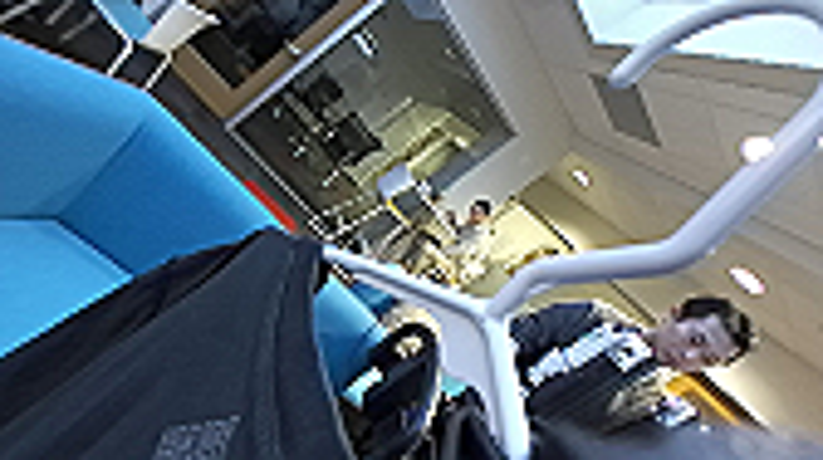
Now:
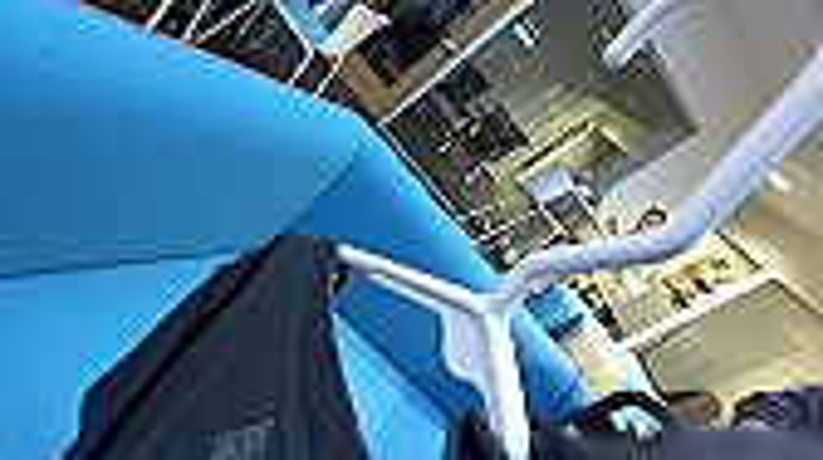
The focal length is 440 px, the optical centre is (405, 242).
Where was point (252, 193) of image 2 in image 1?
[24, 174]
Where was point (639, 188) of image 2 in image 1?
[471, 185]
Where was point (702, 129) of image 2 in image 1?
[520, 134]
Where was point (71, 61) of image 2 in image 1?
out of view
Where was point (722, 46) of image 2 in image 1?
[528, 63]
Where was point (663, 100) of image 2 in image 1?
[488, 107]
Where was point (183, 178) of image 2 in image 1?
out of view
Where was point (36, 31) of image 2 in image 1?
out of view
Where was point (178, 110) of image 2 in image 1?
out of view
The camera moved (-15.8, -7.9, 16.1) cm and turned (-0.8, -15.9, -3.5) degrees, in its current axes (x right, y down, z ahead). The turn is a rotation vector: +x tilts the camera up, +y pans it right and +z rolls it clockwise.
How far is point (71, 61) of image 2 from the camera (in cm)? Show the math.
Match in image 1: out of view, so can't triangulate
Estimated depth ≈ 40.1 cm
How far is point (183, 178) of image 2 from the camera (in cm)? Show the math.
Match in image 1: out of view, so can't triangulate
Estimated depth ≈ 59.1 cm
